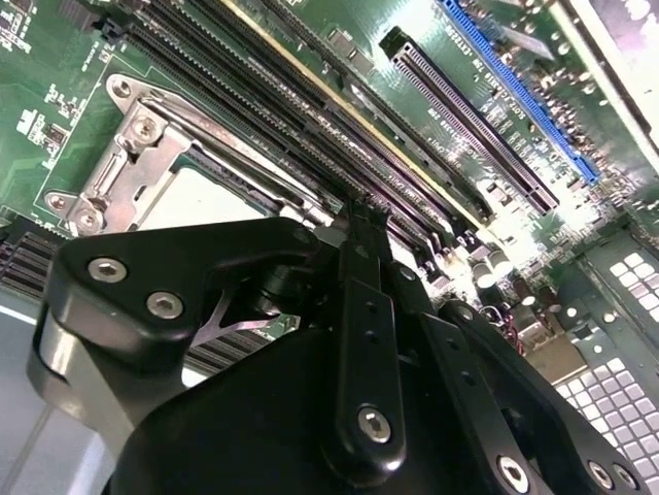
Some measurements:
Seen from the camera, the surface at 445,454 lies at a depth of 3 in.
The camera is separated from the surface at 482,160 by 6 in.
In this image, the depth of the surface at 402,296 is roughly 4 in.
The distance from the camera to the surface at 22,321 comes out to 7 in.
